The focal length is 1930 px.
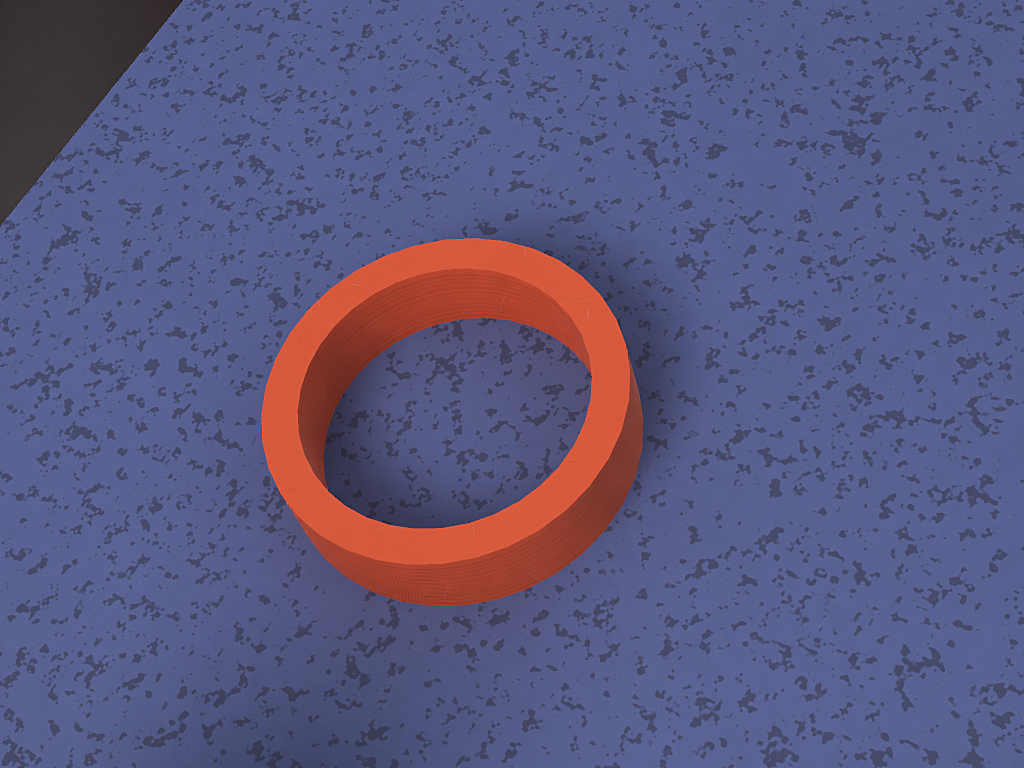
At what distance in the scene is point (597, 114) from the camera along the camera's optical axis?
554 mm

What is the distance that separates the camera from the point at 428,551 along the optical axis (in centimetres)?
46.4

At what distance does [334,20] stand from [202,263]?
93 millimetres

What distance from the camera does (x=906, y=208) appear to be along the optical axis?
20.36 inches

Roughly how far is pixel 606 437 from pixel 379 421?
0.073 meters

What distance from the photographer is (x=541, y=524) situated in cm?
46.2

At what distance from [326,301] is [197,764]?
0.123m

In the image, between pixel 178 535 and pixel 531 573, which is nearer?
pixel 531 573

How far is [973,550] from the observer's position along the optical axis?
1.519 feet

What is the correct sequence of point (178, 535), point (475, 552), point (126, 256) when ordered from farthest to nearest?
point (126, 256), point (178, 535), point (475, 552)

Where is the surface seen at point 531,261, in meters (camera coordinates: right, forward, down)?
(0.005, 0.502, -0.032)

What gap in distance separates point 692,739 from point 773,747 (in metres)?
0.019

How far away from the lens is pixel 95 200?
0.575 m

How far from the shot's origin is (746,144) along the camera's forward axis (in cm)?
53.8

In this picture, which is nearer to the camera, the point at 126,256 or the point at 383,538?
the point at 383,538

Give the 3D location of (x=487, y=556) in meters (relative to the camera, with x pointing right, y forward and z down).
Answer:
(-0.006, 0.462, 0.041)

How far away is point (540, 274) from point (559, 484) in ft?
0.204

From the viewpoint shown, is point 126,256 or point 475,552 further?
point 126,256

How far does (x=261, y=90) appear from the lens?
585mm

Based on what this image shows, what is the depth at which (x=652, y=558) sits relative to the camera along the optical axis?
1.570 feet

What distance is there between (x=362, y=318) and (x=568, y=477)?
80 mm

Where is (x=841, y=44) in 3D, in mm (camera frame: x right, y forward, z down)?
(94, 550, -97)

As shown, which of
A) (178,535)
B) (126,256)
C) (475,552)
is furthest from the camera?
(126,256)
